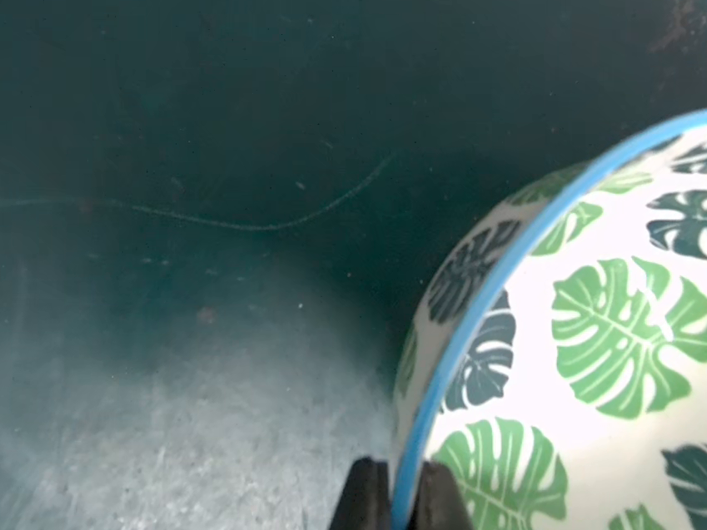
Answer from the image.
is point column 699, row 117 more distant from the lens than the green-leaf bowl at column 653, row 388
No
Are the camera and point column 503, row 111 separated by more than 0.08 meters?
Yes
Tell me the distance from the viewpoint to point column 686, row 1. (Unit: meters)
About 0.141 meters
